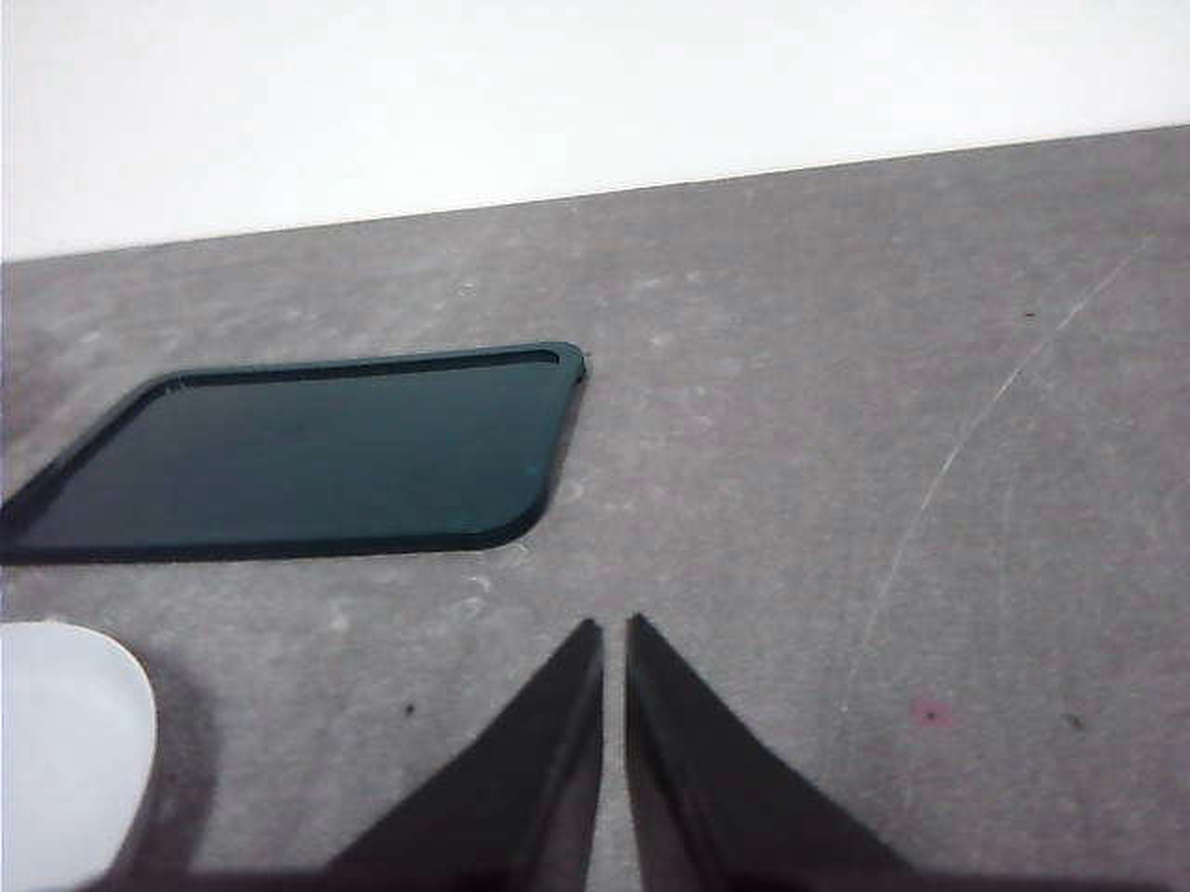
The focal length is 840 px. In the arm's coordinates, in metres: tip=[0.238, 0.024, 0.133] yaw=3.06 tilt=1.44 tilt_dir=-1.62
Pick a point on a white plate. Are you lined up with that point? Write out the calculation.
White plate: pixel (80, 714)
Where the gripper would land if lowered straight down: below the image
Offset right in the image ≈ -0.205 m
Offset up in the image ≈ 0.111 m
Image right, in the arm's axes = (cos(yaw), sin(yaw)) = (cos(3.06), sin(3.06)) = (-0.997, 0.082)
Image up, in the arm's axes = (-sin(yaw), cos(yaw)) = (-0.082, -0.997)
Move = offset right · image right + offset up · image up = -0.205 · (-0.997, 0.082) + 0.111 · (-0.082, -0.997) = (0.195, -0.127) m
Goal = tip + move = (0.238, 0.024) + (0.195, -0.127) = (0.433, -0.103) m
Length of the move = √(0.195² + (-0.127)²) = 0.233 m
Lined up (within 0.02 m)? 0.233 ≥ 0.02, so no
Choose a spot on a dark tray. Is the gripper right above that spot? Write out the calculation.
Dark tray: pixel (398, 454)
Where the gripper would land if lowered straight down: below the image
Offset right in the image ≈ -0.121 m
Offset up in the image ≈ 0.246 m
Image right, in the arm's axes = (cos(yaw), sin(yaw)) = (cos(3.06), sin(3.06)) = (-0.997, 0.082)
Image up, in the arm's axes = (-sin(yaw), cos(yaw)) = (-0.082, -0.997)
Move = offset right · image right + offset up · image up = -0.121 · (-0.997, 0.082) + 0.246 · (-0.082, -0.997) = (0.100, -0.255) m
Goal = tip + move = (0.238, 0.024) + (0.100, -0.255) = (0.338, -0.231) m
Length of the move = √(0.100² + (-0.255)²) = 0.274 m
Lined up (within 0.02 m)? 0.274 ≥ 0.02, so no
